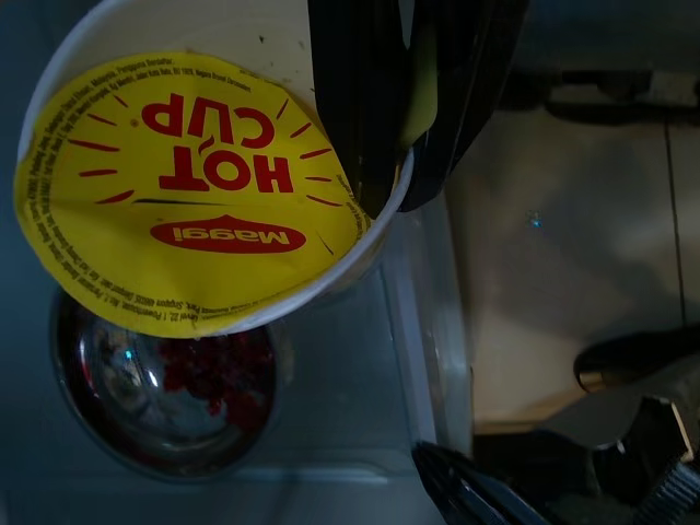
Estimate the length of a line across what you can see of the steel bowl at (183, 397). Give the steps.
Physical span ≈ 16.1 cm
Endpoints: (57, 376), (272, 412)
Span in pixels = sqrt((272 - 57)^2 + (412 - 376)^2) = 218 px
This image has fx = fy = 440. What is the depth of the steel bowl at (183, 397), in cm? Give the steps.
Distance from the camera = focal length * physical span / span in pixels = 440 * 16.1 / 218 = 32.5 cm
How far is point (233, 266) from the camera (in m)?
0.11
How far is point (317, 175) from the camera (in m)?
0.13
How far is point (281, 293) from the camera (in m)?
0.10
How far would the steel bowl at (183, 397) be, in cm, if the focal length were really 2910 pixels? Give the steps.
Distance from the camera = focal length * physical span / span in pixels = 2910 * 16.1 / 218 = 214.9 cm
